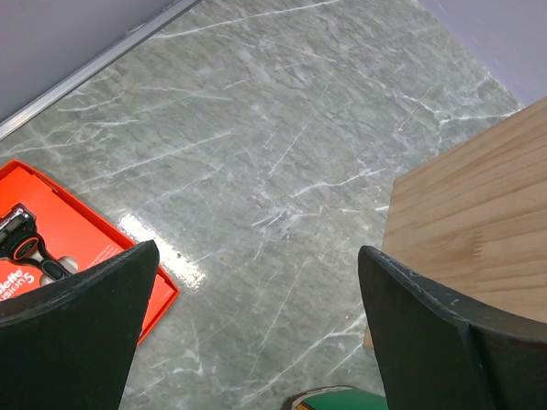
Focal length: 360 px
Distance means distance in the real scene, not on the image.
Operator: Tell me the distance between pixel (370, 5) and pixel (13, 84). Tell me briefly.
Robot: The 3D distance between pixel (370, 5) and pixel (13, 84) comes to 45.3 centimeters.
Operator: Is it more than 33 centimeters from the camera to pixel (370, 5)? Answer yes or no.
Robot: Yes.
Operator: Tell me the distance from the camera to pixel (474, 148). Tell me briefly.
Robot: The picture puts pixel (474, 148) at a depth of 32.7 centimeters.
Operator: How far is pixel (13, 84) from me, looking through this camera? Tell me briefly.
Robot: The depth of pixel (13, 84) is 31.6 centimeters.
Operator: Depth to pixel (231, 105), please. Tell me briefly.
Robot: Pixel (231, 105) lies at roughly 39.0 centimeters from the camera.
